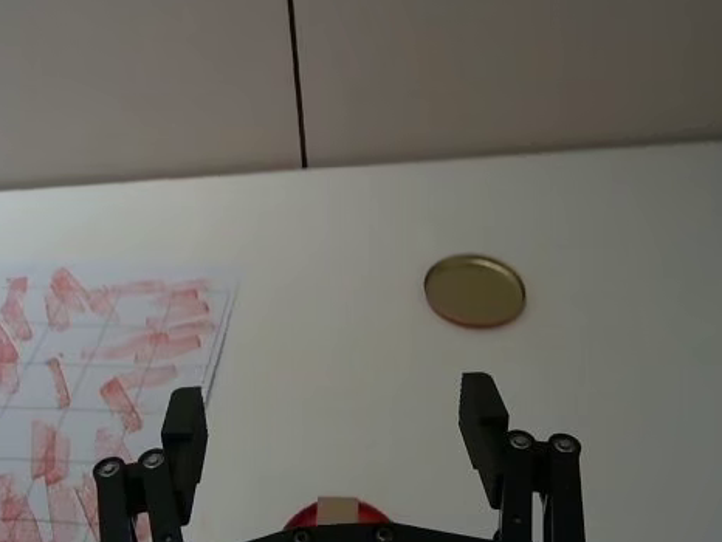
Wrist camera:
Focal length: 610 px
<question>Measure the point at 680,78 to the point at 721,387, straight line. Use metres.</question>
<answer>0.28</answer>
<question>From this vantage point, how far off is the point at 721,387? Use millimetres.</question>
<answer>365</answer>
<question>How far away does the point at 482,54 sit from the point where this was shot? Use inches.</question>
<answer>19</answer>
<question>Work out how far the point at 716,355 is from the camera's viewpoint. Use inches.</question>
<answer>15</answer>
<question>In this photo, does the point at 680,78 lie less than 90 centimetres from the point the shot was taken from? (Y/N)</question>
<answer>Y</answer>
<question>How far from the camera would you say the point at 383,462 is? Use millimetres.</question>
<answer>328</answer>
